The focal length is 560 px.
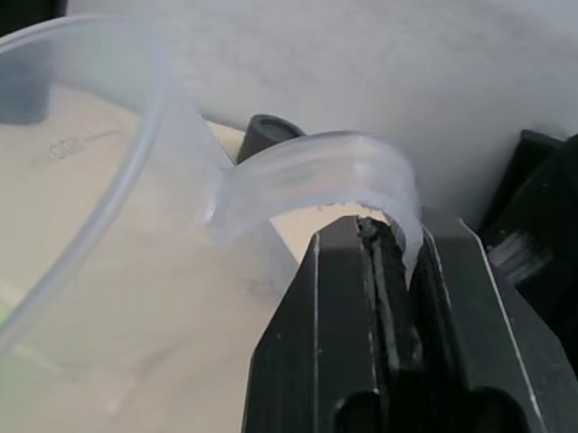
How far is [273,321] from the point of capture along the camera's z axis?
65 millimetres

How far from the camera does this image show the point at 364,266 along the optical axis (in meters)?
0.070

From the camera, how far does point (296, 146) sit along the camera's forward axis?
89mm

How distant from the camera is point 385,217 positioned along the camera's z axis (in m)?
0.080

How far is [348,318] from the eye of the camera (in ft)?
0.205

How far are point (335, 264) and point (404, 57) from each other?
735 millimetres

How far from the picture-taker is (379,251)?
0.074 metres

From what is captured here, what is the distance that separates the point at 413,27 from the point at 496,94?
172 millimetres

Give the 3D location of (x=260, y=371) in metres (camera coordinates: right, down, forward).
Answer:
(-0.003, 0.017, 0.061)

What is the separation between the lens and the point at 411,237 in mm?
76

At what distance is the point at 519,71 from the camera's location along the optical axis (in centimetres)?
79.7

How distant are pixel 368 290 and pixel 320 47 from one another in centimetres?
69.6

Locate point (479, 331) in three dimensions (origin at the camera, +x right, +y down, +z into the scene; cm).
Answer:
(2.1, 1.3, 6.0)

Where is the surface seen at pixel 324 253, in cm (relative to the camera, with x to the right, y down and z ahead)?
(0.5, 0.5, 7.2)

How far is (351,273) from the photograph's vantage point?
0.225ft

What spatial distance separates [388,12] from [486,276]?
709 millimetres

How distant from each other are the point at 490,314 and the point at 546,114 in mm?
874
